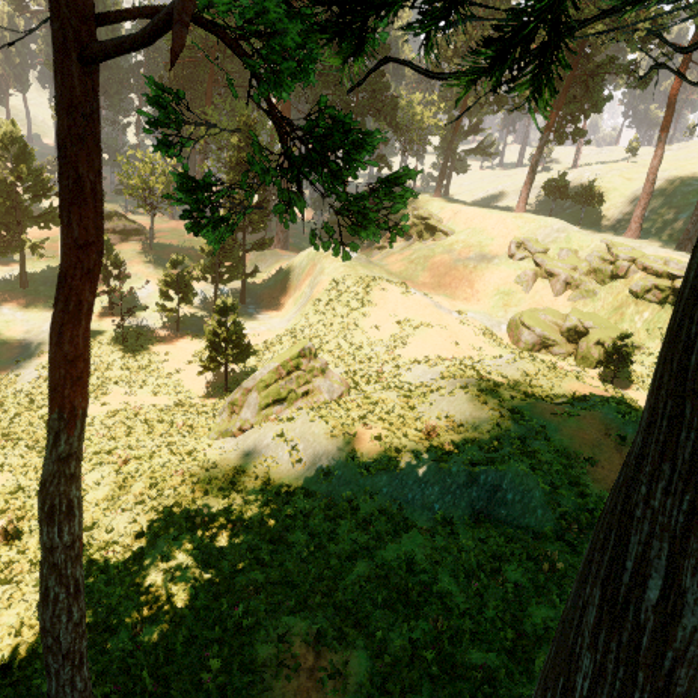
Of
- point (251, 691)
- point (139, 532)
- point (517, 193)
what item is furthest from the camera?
point (517, 193)

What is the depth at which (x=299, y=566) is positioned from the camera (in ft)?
47.5

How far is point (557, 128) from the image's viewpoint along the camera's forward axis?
5038 cm

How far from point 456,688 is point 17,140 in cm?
4472

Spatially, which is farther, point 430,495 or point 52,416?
point 430,495

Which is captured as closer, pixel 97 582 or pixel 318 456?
pixel 97 582

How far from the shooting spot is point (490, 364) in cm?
2749

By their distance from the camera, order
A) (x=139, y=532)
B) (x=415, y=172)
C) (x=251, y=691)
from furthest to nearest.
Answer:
(x=139, y=532)
(x=251, y=691)
(x=415, y=172)

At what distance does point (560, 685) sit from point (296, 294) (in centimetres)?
3790

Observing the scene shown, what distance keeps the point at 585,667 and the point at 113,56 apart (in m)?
9.21

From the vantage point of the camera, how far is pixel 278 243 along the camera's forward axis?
5338 cm

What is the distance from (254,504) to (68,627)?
8451 millimetres

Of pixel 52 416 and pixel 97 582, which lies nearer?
pixel 52 416

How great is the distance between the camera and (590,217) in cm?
5612

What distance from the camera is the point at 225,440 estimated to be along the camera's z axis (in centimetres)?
2204

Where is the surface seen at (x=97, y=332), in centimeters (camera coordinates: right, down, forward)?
(-1898, -137, 3575)

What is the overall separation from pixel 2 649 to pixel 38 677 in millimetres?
1495

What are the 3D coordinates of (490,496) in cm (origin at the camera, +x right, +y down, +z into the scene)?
(439, 451, 1561)

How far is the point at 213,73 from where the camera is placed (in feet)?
183

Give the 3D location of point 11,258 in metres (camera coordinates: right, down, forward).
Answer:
(-34.28, -9.30, 47.22)

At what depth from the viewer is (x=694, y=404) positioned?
5161 millimetres

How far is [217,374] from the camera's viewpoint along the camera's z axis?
106 ft

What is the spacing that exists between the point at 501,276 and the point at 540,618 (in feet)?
105
